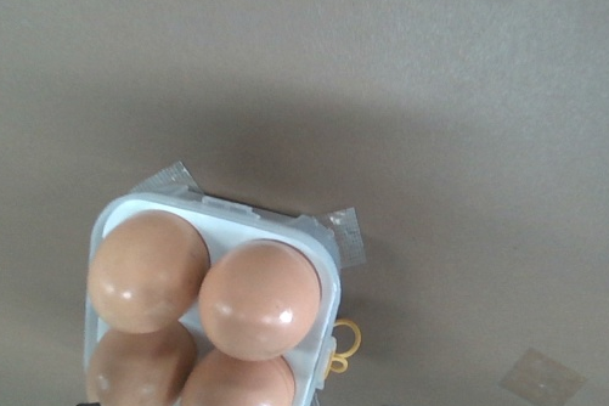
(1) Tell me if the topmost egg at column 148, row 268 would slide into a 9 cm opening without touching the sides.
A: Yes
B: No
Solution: A: Yes
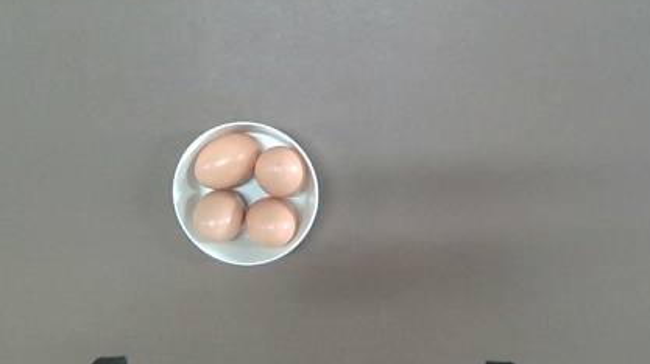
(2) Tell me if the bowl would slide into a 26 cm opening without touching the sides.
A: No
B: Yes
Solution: B: Yes
